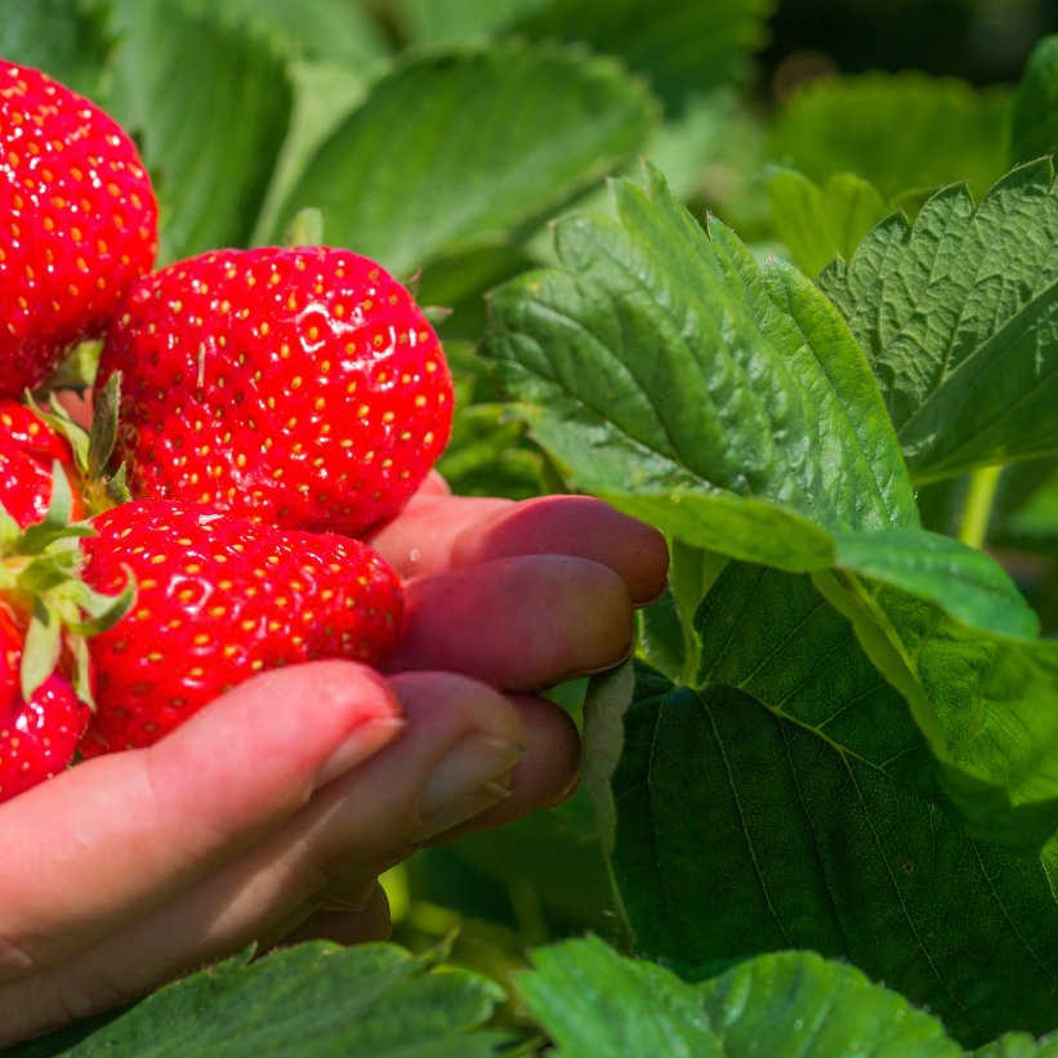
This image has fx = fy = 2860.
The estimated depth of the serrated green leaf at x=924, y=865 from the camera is 33 cm.
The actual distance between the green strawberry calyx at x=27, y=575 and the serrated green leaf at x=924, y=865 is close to 11 cm.
